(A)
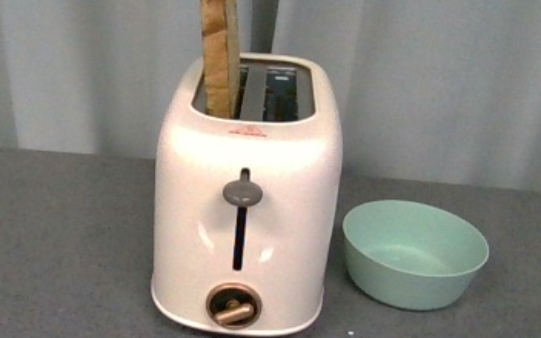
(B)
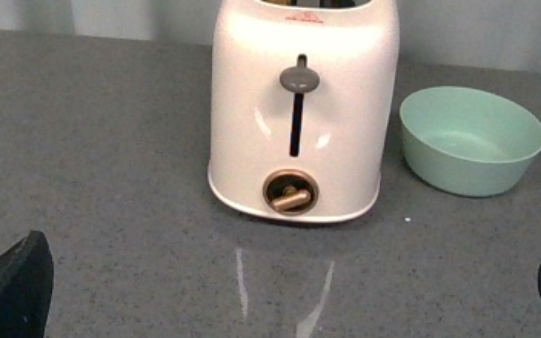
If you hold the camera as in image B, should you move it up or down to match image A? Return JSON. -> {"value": "up"}
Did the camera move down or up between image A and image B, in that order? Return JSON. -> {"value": "down"}
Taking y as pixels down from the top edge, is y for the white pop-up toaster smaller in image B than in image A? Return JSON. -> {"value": "yes"}
